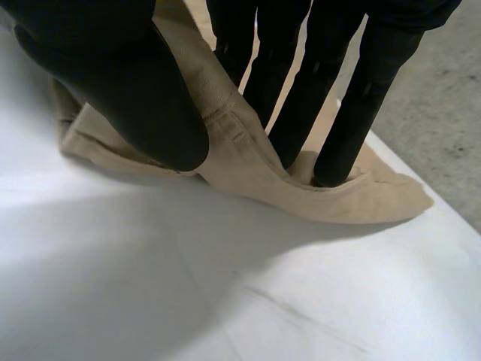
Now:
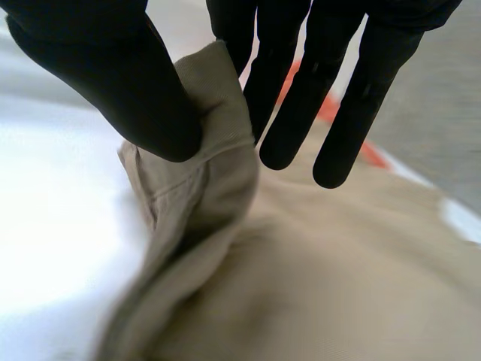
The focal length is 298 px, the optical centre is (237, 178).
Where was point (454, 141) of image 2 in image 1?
out of view
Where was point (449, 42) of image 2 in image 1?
out of view
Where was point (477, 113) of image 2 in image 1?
out of view
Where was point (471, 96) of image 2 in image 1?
out of view
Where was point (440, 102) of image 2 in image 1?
out of view
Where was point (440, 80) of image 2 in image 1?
out of view
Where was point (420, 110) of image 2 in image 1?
out of view
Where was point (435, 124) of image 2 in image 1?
out of view
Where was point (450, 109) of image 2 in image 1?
out of view
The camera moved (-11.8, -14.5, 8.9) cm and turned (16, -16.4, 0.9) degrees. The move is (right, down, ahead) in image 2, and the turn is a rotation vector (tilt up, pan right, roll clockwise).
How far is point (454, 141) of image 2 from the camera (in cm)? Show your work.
Match in image 1: out of view, so can't triangulate
Depth by eye ≈ 60.1 cm
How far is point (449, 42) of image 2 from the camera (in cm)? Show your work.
Match in image 1: out of view, so can't triangulate
Depth by eye ≈ 62.2 cm
